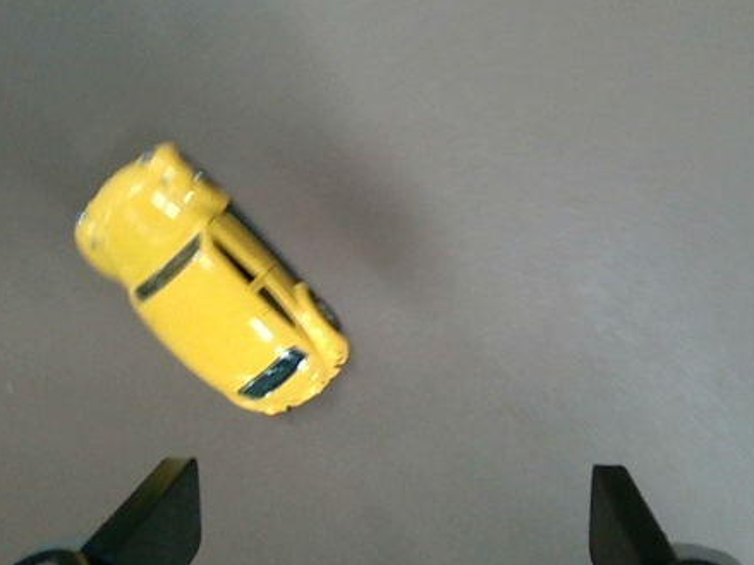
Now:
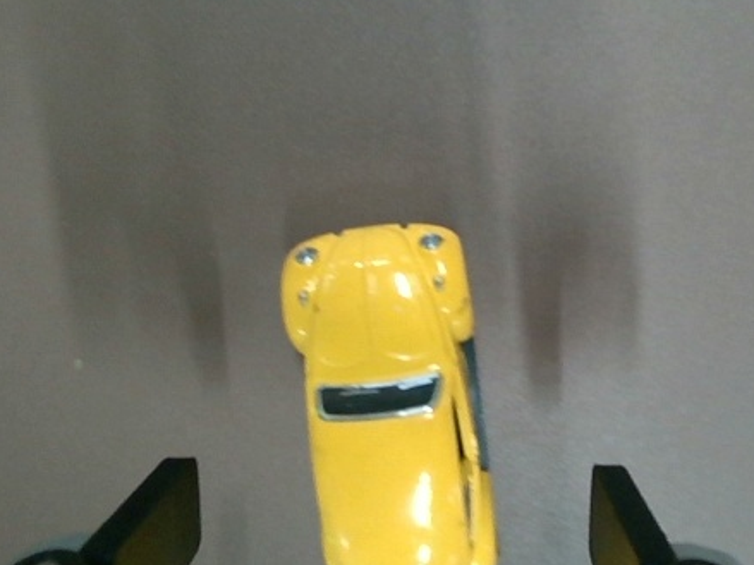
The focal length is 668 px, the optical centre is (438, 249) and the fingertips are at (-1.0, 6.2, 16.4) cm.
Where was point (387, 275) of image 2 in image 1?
[137, 197]
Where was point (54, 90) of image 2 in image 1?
out of view
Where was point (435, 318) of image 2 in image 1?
[186, 206]
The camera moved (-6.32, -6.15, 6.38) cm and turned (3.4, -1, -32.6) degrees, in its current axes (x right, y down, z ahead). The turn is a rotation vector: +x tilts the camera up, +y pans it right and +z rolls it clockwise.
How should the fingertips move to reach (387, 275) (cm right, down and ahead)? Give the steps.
In image 1: (137, 197)
Lens distortion: small
Corrected for the turn = (137, 197) rotated by (-3.4, 1, 32.6) degrees = (216, 87)
Disparity in y = 87 - 275 = -188 px
Pixels from centre = 87 - 249 = -162 px
Depth = (focal length × move down - pixels from centre × move ahead) / disparity = (668 × (-6.15) - (-162) × 6.38) / (-188) = (-4108.2 - (-1033.56)) / (-188) = -3074.64 / (-188) = 16.4 cm
Right of the camera = (x - centre x) × depth / focal length = (387 - 438) × 16.4 / 668 = -1.3 cm
Down from the camera = (y - centre y) × depth / focal length = (275 - 249) × 16.4 / 668 = 0.6 cm
From the fingertips = (right, down, depth) - fingertips = (-1.3, 0.6, 16.4) - (-1.0, 6.2, 16.4) = (-0.3, -5.6, 0.0) cm
Between the fingers? no
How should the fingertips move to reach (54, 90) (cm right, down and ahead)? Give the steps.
In image 1: out of view, so can't triangulate
Depth by eye ≈ 17.8 cm
Right of the camera ≈ -10.4 cm
Down from the camera ≈ -4.3 cm
From the fingertips = (right, down, depth) - fingertips = (-10.4, -4.3, 17.8) - (-1.0, 6.2, 16.4) = (-9.4, -10.5, 1.4) cm
Between the fingers? no
